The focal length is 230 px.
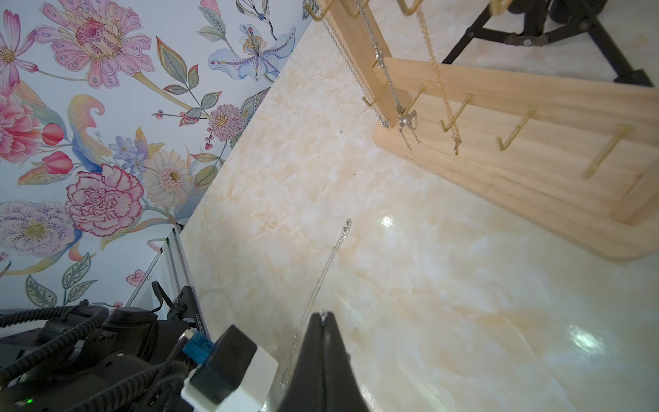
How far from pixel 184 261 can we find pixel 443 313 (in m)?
0.523

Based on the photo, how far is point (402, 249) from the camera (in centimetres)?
24.4

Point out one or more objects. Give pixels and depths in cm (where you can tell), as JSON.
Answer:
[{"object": "stand", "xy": [534, 160], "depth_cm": 19.3}, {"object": "necklace", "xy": [330, 258]}]

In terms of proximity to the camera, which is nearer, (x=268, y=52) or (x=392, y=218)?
(x=392, y=218)

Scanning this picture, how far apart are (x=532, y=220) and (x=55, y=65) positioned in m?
0.708

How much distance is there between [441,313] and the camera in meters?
0.203

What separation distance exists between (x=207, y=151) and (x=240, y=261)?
33.4 cm

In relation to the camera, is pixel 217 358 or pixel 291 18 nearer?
pixel 217 358

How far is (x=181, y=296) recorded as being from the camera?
453mm

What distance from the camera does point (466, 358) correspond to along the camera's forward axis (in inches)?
7.20

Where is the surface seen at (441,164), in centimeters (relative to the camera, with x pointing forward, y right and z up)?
(24.1, 12.5, 3.2)

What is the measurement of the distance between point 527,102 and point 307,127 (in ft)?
1.071

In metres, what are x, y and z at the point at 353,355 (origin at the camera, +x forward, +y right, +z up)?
(0.234, 0.032, -0.150)

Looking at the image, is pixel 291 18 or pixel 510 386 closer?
pixel 510 386

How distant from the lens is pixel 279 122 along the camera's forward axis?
19.29 inches

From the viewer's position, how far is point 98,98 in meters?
0.446

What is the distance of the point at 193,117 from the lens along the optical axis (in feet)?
1.818

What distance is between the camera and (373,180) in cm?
29.7
